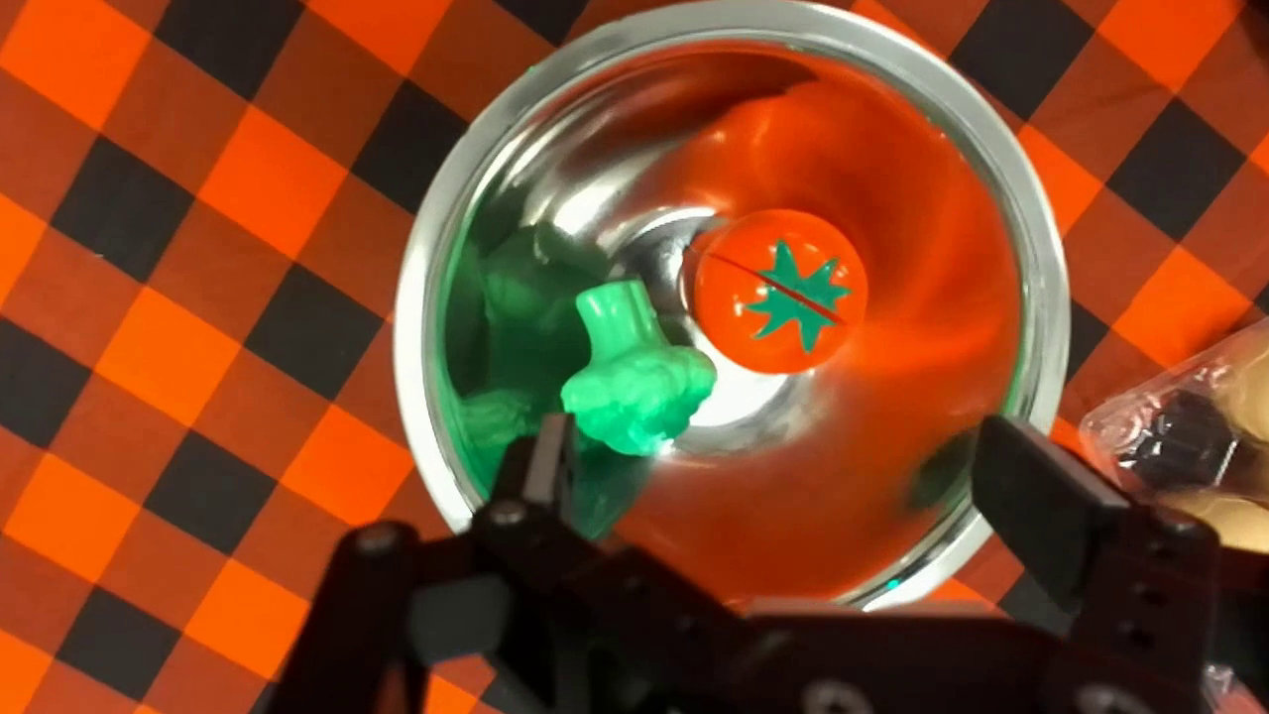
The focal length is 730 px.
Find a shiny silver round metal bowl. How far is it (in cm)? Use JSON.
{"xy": [1046, 297], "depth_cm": 20.1}
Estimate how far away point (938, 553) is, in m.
0.214
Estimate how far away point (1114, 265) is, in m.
0.291
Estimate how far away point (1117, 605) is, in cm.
9.0
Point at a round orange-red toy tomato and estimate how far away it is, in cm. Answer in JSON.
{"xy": [740, 312], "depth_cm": 23.7}
